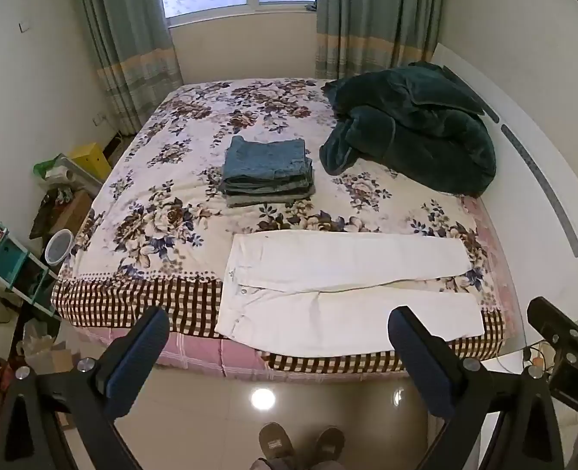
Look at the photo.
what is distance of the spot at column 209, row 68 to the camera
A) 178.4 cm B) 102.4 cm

A)

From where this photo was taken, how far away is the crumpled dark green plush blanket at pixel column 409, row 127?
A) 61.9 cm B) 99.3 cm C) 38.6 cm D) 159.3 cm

B)

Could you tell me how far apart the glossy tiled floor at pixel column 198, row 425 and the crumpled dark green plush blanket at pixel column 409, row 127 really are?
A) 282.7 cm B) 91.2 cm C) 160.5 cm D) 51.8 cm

C)

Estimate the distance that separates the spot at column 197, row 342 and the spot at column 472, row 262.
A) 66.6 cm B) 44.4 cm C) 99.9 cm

C)

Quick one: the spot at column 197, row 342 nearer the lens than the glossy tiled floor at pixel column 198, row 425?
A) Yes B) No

A)

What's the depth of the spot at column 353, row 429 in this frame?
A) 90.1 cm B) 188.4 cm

A)

